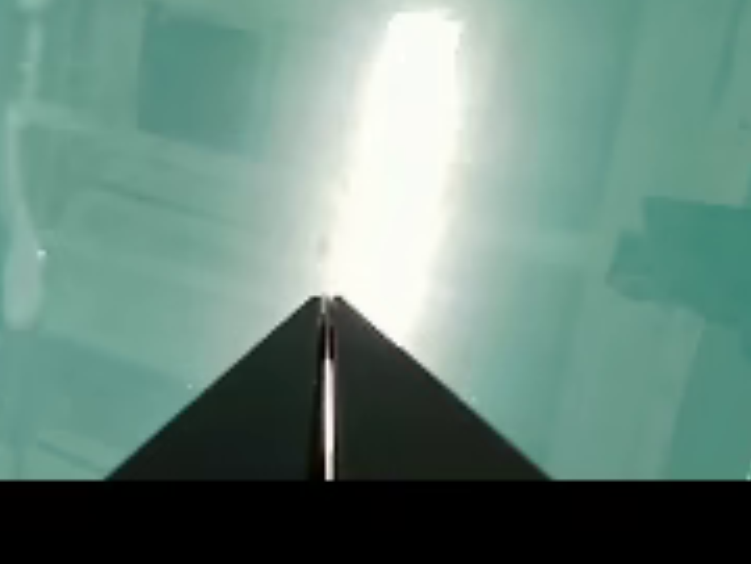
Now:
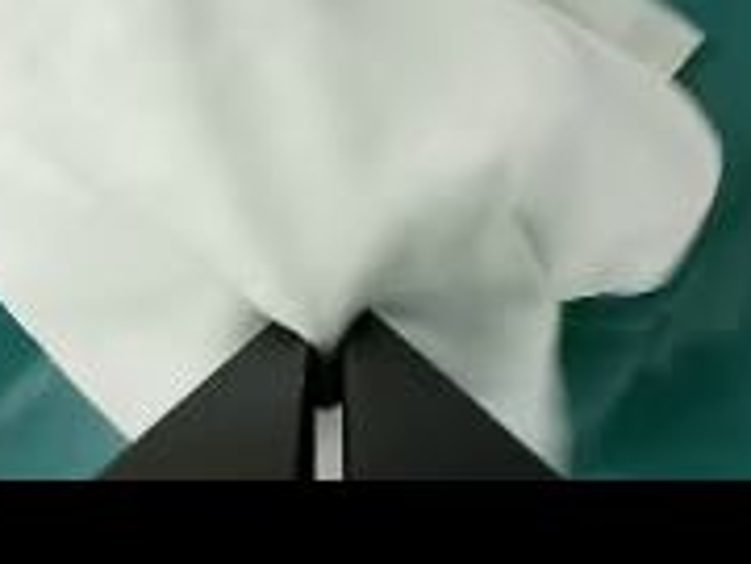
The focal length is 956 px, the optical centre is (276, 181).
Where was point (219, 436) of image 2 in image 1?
on the gripper
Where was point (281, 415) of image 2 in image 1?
on the gripper
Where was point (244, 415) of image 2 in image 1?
on the gripper
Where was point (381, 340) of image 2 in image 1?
on the gripper
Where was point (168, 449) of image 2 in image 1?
on the gripper
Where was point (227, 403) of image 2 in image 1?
on the gripper
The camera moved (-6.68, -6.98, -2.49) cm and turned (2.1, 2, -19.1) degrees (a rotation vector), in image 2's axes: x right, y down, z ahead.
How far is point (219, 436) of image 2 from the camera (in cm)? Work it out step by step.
Same point in image 1: it moves with the camera, so can't triangulate
Depth ~ 11.3 cm
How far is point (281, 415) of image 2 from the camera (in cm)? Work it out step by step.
Same point in image 1: it moves with the camera, so can't triangulate
Depth ~ 11.9 cm
